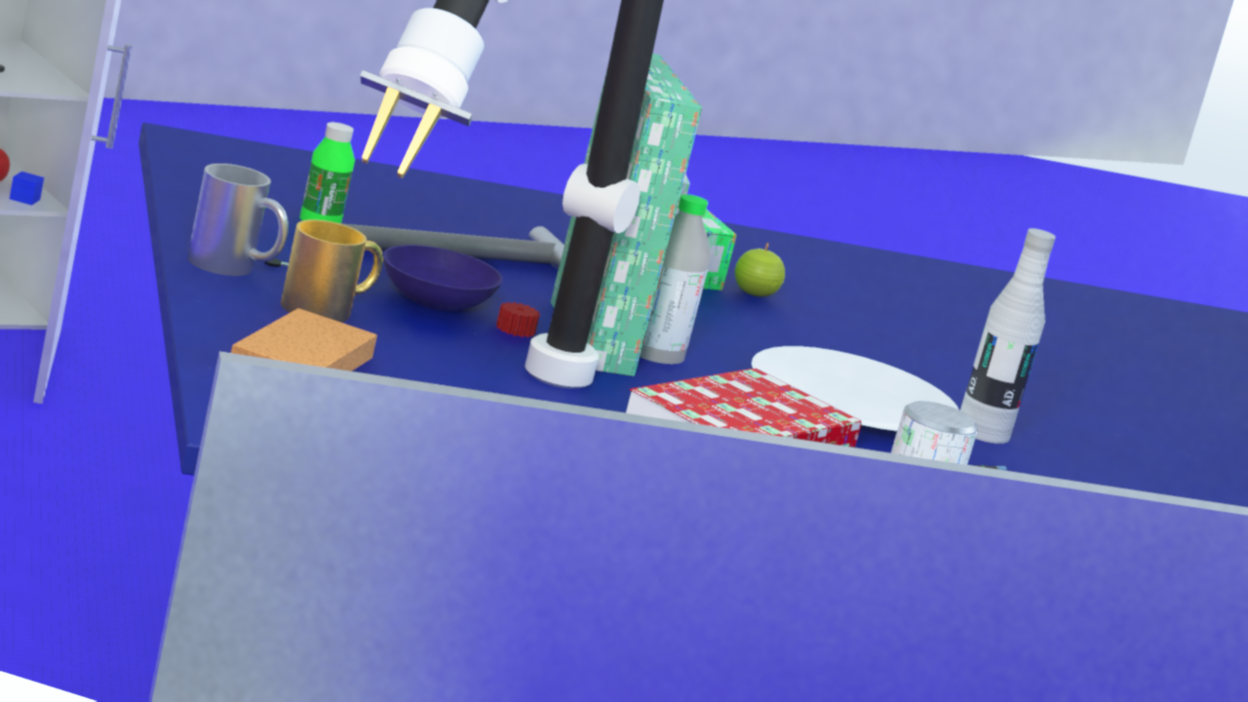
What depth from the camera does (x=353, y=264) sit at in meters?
2.885

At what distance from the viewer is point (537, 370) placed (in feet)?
9.434

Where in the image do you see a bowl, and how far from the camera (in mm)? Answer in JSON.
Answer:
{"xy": [441, 277], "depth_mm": 3084}

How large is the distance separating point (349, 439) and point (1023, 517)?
1.982 ft

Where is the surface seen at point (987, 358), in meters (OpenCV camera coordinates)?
(0.389, 0.008, 3.016)

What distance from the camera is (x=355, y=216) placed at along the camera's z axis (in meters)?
3.263

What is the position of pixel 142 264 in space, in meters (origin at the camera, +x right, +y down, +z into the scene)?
(-0.896, -0.161, 5.244)

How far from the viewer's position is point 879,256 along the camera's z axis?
3.640 m

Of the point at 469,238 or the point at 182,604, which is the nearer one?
the point at 182,604

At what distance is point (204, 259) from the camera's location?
2956mm

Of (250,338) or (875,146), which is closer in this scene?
(250,338)

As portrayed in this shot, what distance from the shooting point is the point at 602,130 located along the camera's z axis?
280.1 cm

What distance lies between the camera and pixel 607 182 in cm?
281.7

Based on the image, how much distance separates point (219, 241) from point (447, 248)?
1.083 ft

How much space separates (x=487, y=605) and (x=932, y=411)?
547 mm

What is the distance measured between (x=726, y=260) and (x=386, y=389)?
1053 mm

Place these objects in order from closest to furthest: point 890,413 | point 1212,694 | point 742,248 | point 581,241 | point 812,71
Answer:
1. point 1212,694
2. point 581,241
3. point 890,413
4. point 742,248
5. point 812,71

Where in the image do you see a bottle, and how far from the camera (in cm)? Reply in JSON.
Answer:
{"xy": [1009, 344], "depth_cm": 300.1}

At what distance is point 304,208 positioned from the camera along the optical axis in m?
3.197
